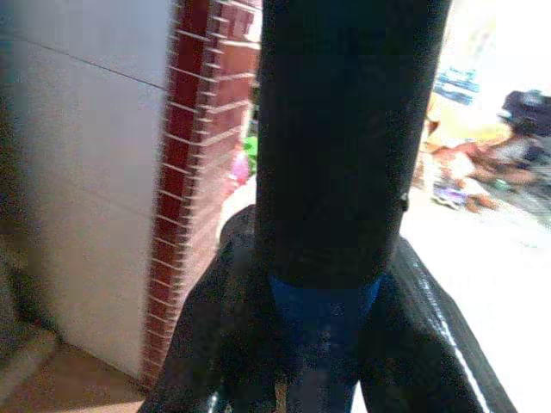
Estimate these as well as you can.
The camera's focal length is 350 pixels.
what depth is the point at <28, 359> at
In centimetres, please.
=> Approximately 79.3 centimetres.
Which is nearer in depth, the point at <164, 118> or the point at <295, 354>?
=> Should be the point at <295, 354>.
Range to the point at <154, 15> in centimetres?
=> The camera is 45.8 centimetres from the point at <154, 15>.
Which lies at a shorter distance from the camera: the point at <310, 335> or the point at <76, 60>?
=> Pretty sure it's the point at <310, 335>.
